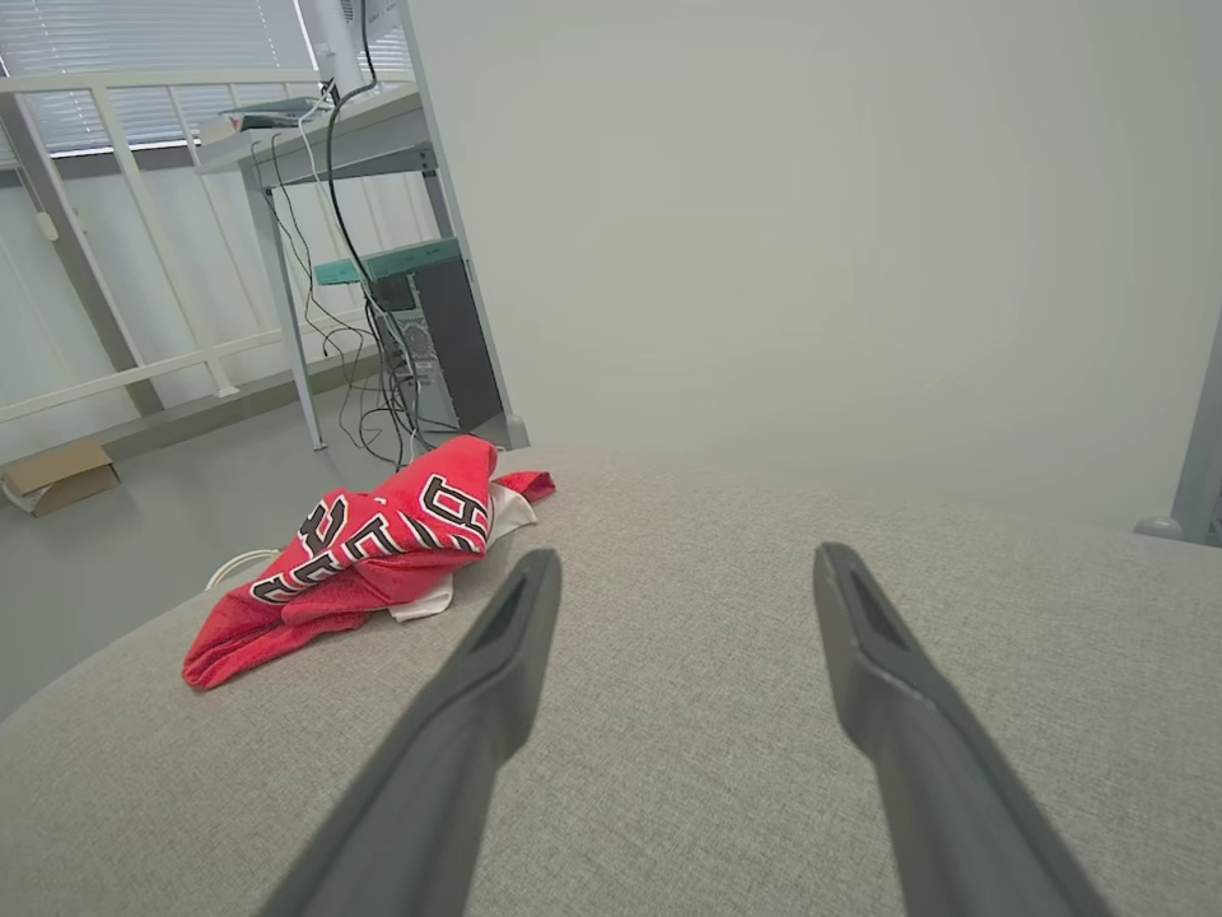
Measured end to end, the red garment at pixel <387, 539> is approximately 17.4 cm.
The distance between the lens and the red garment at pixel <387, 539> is 32.7 cm.
